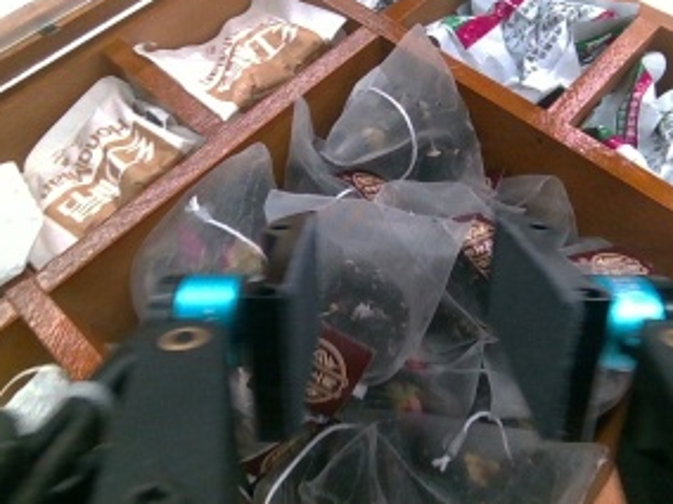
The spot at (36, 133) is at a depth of 16 centimetres.
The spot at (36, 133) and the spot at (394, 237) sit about 12 centimetres from each other.
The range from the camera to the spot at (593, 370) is 8 centimetres.
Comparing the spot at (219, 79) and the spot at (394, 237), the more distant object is the spot at (219, 79).
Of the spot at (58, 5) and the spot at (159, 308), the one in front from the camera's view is the spot at (159, 308).
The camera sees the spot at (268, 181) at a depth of 14 centimetres.
